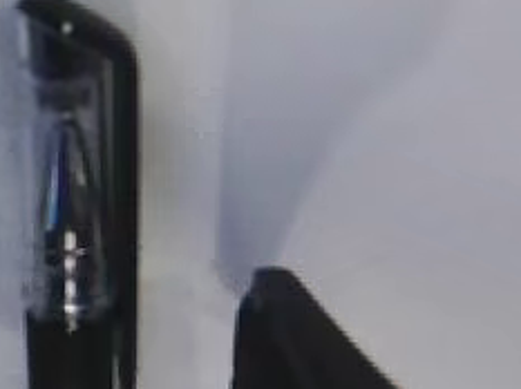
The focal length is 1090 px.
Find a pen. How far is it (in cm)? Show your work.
Location: (79, 318)
Edges: (25, 323), (135, 321)
Apparent size = √((135 - 25)² + (323 - 321)²) = 110 px
Actual size ≈ 1.3 cm
Distance from the camera = focal length · actual size / apparent size = 1090 · 1.3 / 110 = 12.9 cm
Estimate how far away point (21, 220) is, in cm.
13.0
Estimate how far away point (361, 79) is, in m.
0.12
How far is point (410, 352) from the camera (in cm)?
13.3
